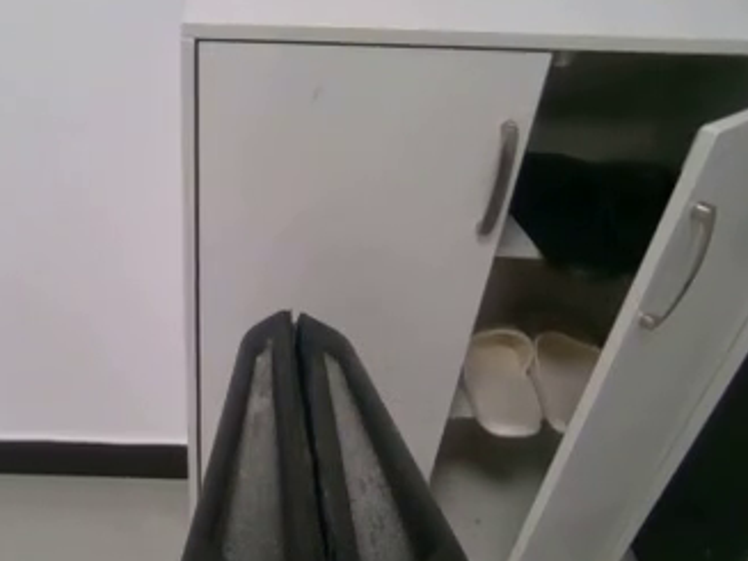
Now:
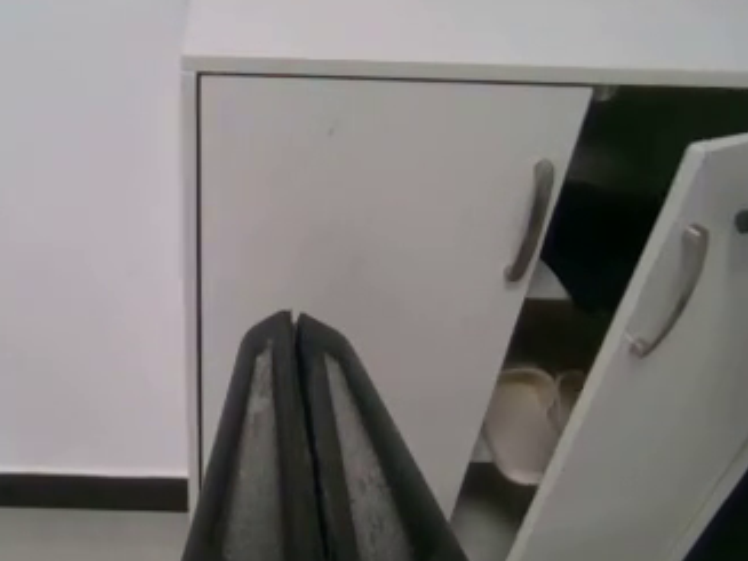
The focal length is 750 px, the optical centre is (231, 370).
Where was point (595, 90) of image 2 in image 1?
[555, 55]
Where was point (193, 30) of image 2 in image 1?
[192, 2]
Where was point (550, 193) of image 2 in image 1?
[515, 150]
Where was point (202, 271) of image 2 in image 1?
[200, 225]
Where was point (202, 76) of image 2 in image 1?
[200, 43]
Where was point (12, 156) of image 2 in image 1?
[22, 131]
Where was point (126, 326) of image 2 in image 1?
[129, 295]
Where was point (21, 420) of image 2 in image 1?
[29, 387]
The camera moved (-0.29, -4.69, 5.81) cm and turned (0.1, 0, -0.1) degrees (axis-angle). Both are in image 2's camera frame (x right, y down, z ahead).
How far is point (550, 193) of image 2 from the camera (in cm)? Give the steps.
Match in image 1: (515, 150)
Lens distortion: small
With the camera's turn undone = (515, 150) rotated by (-0.1, 0, 0.1) degrees = (515, 152)
Shift in y = 152 - 193 = -41 px
Pixels from centre = 152 - 370 = -218 px
Depth = (focal length * move down - pixels from centre * move ahead) / shift = (750 * (-4.69) - (-218) * 5.81) / (-41) = (-3517.5 - (-1266.58)) / (-41) = -2250.92 / (-41) = 54.9 cm
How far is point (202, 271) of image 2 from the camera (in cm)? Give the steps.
Match in image 1: (200, 225)
Lens distortion: small
With the camera's turn undone = (200, 225) rotated by (-0.1, 0, 0.1) degrees = (200, 226)
Shift in y = 226 - 271 = -45 px
Pixels from centre = 226 - 370 = -144 px
Depth = (focal length * move down - pixels from centre * move ahead) / shift = (750 * (-4.69) - (-144) * 5.81) / (-45) = (-3517.5 - (-836.64)) / (-45) = -2680.86 / (-45) = 59.6 cm
